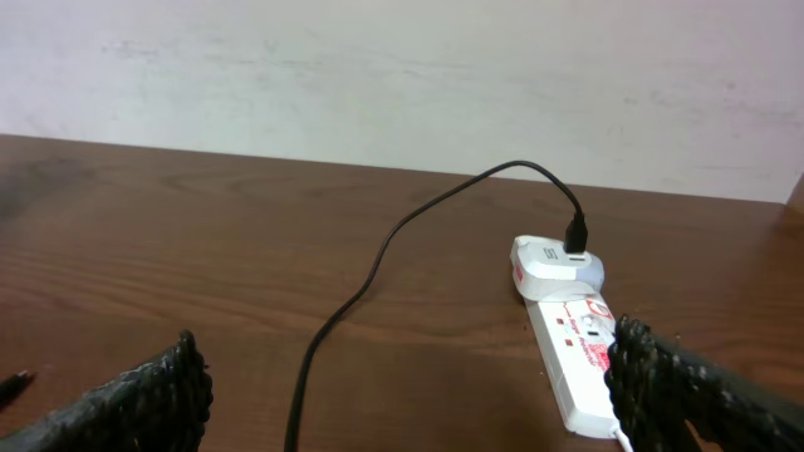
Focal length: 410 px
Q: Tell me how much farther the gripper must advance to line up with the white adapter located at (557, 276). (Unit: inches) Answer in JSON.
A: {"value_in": 8.2}
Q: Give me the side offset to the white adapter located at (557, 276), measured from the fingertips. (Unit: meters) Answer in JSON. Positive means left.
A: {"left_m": -0.126}
